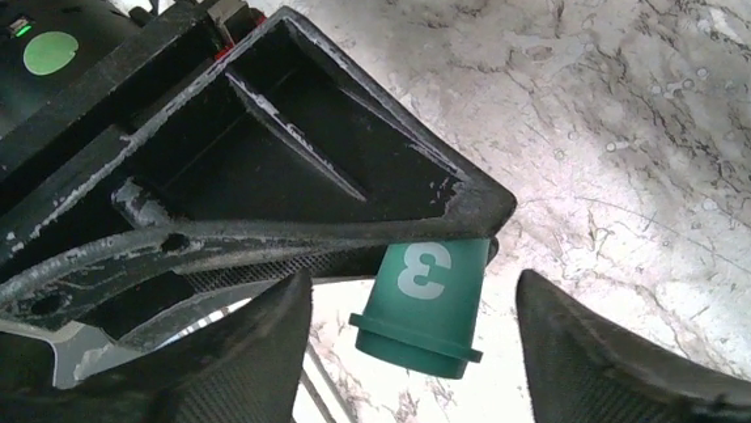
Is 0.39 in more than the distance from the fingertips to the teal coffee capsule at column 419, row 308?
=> no
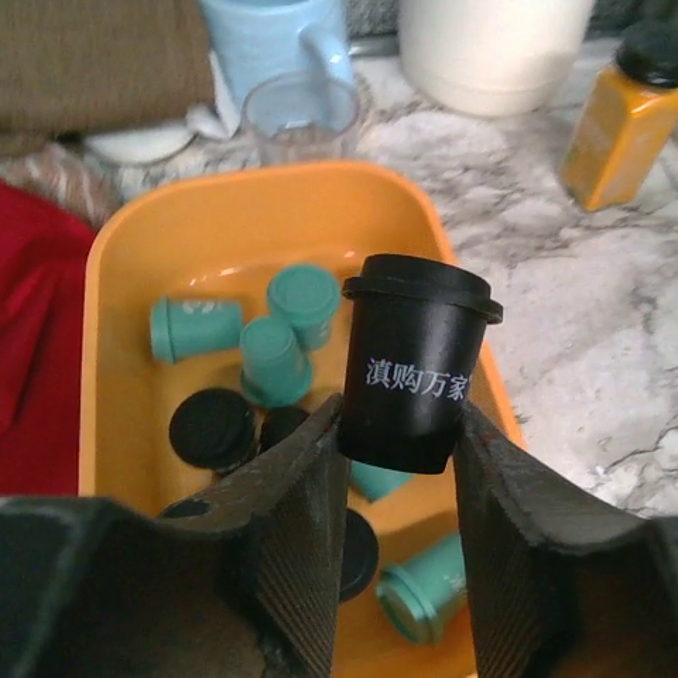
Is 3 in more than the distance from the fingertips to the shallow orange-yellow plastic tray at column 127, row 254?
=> no
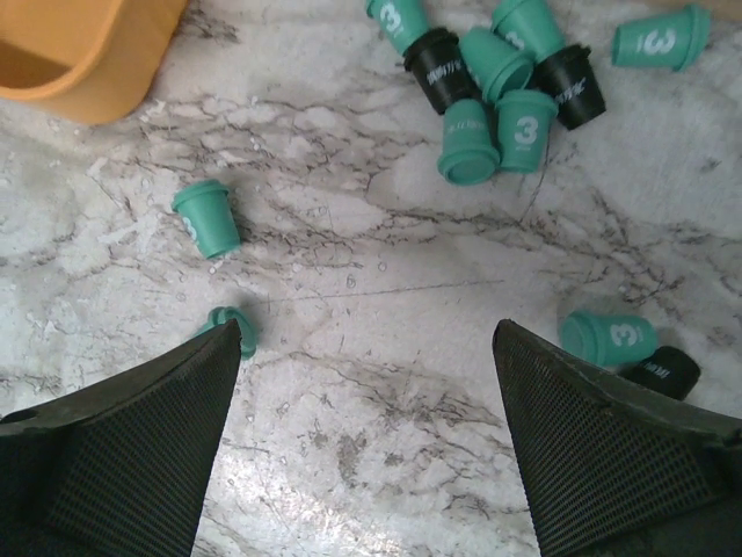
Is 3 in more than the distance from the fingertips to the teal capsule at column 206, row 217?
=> no
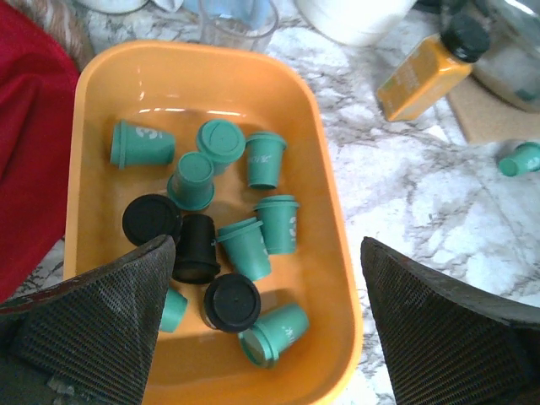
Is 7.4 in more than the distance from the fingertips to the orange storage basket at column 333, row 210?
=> yes
